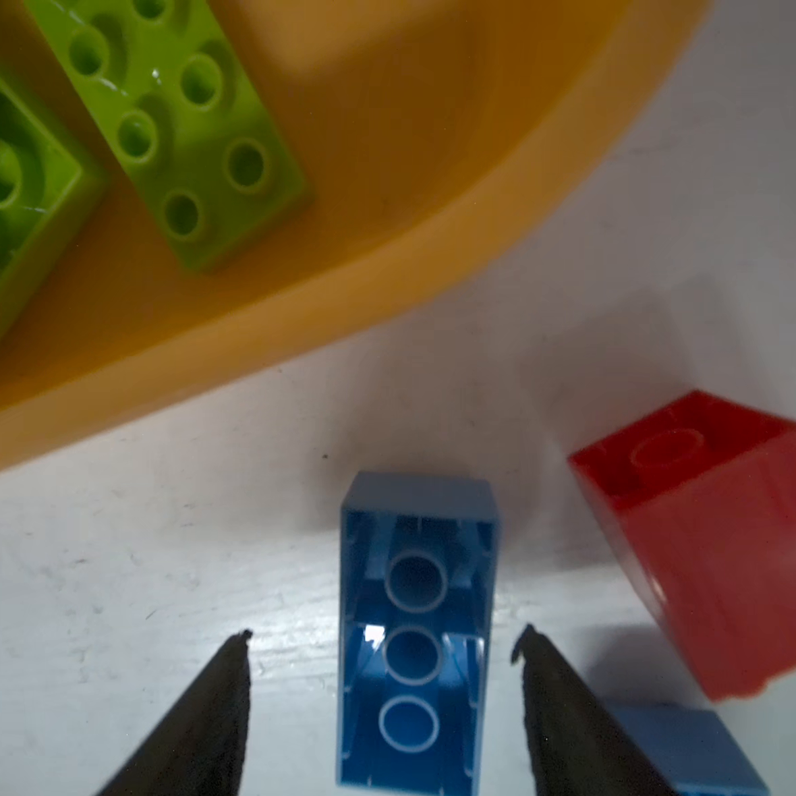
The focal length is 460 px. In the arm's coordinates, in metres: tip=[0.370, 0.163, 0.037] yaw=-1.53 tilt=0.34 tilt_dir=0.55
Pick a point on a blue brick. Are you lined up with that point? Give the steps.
Blue brick: at (689, 757)
Going straight down, the gripper lands at: (386, 645)
Error right in the picture ≈ 0.066 m
Error up in the picture ≈ -0.023 m
Picture right, in the arm's axes = (cos(yaw), sin(yaw)) = (cos(-1.53), sin(-1.53)) = (0.041, -0.999)
Picture up, in the arm's axes = (-sin(yaw), cos(yaw)) = (0.999, 0.041)
Move = error right × picture right + error up × picture up = 0.066 × (0.041, -0.999) + (-0.023) × (0.999, 0.041) = (-0.020, -0.067) m
Goal = tip + move = (0.370, 0.163) + (-0.020, -0.067) = (0.350, 0.096) m
Distance to move = √((-0.020)² + (-0.067)²) = 0.070 m
Lined up (within 0.02 m)? 0.070 ≥ 0.02, so no
